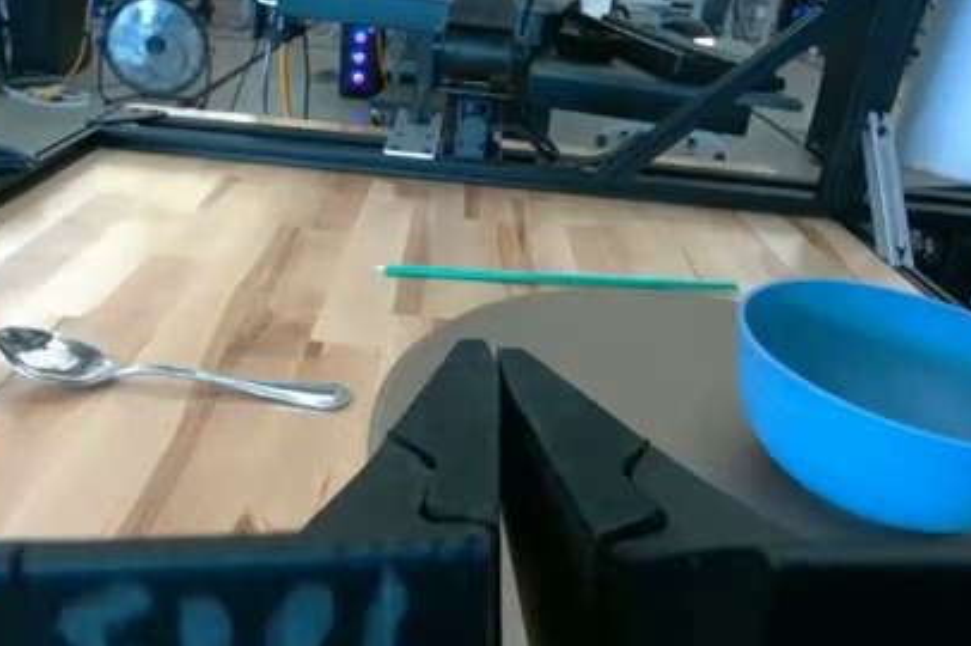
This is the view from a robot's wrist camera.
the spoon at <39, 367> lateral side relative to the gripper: Left
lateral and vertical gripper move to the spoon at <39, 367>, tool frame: Left: 18.7 cm, down: 11.5 cm
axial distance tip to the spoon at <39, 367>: 20.9 cm
